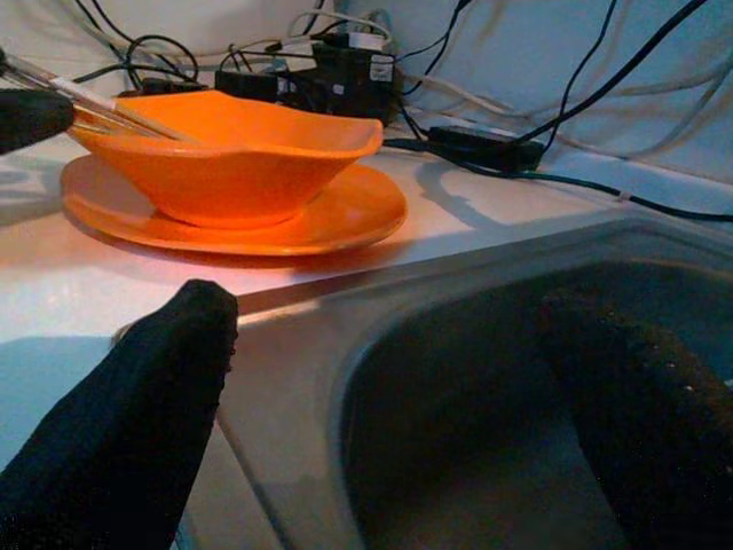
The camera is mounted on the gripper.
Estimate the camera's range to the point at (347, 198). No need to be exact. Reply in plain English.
Looks like 13 inches.

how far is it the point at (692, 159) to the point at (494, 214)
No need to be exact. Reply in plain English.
That's roughly 8 inches.

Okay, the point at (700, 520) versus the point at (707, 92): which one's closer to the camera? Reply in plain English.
I'd say the point at (700, 520).

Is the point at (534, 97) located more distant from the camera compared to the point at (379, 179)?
Yes.

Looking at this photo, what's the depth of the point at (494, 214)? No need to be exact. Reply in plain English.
Roughly 15 inches from the viewpoint.

